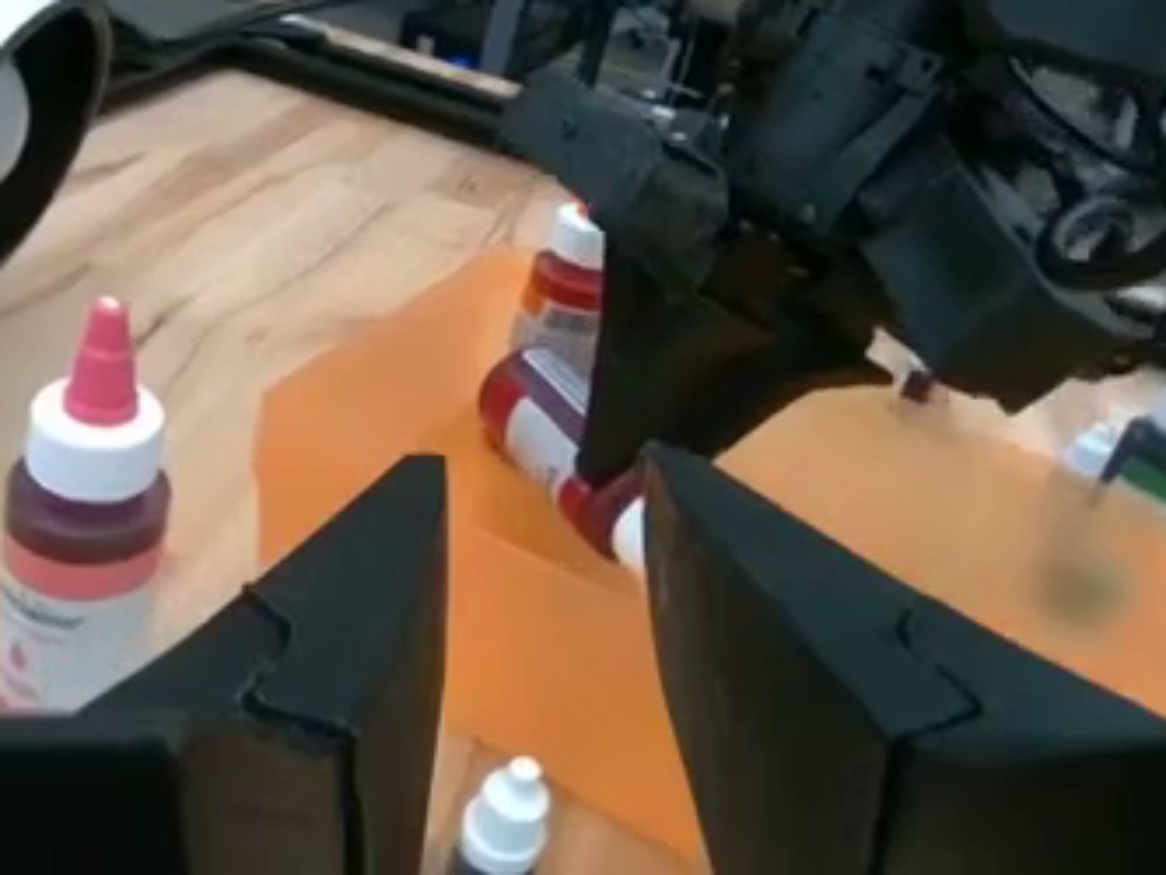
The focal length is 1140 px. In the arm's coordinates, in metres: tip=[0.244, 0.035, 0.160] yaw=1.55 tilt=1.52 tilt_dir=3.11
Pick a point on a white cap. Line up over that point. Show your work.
White cap: at (502, 824)
Where the gripper would land: below the picture
Gap right in the picture ≈ 0.033 m
Gap up in the picture ≈ 0.085 m
Picture right, in the arm's axes = (cos(yaw), sin(yaw)) = (cos(1.55), sin(1.55)) = (0.021, 1.000)
Picture up, in the arm's axes = (-sin(yaw), cos(yaw)) = (-1.000, 0.021)
Move = gap right * picture right + gap up * picture up = 0.033 * (0.021, 1.000) + 0.085 * (-1.000, 0.021) = (-0.084, 0.035) m
Goal = tip + move = (0.244, 0.035) + (-0.084, 0.035) = (0.160, 0.070) m
Length of the move = sqrt((-0.084)^2 + 0.035^2) = 0.091 m
Lined up before the move (within 0.02 m)? 0.091 >= 0.02, so no
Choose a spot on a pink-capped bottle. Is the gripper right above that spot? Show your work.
Pink-capped bottle: at (89, 491)
Where the gripper would land: below the picture
Gap right in the picture ≈ -0.066 m
Gap up in the picture ≈ 0.105 m
Picture right, in the arm's axes = (cos(yaw), sin(yaw)) = (cos(1.55), sin(1.55)) = (0.021, 1.000)
Picture up, in the arm's axes = (-sin(yaw), cos(yaw)) = (-1.000, 0.021)
Move = gap right * picture right + gap up * picture up = -0.066 * (0.021, 1.000) + 0.105 * (-1.000, 0.021) = (-0.106, -0.064) m
Goal = tip + move = (0.244, 0.035) + (-0.106, -0.064) = (0.138, -0.029) m
Length of the move = sqrt((-0.106)^2 + (-0.064)^2) = 0.124 m
Lined up (within 0.02 m)? 0.124 >= 0.02, so no
